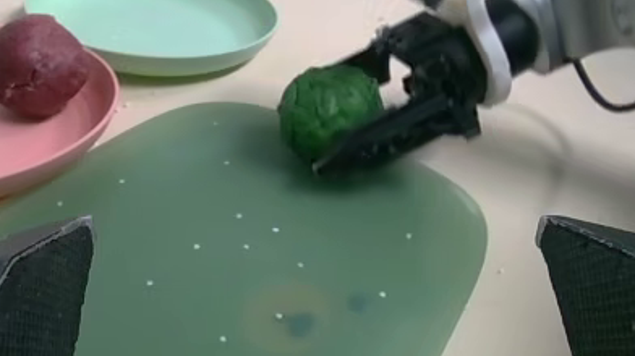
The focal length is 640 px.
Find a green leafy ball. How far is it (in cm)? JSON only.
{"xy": [329, 101], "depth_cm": 33.0}
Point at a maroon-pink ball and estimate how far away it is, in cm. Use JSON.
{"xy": [34, 60], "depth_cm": 34.6}
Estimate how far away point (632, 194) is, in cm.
37.8
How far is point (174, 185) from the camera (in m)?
0.34
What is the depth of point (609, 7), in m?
0.34
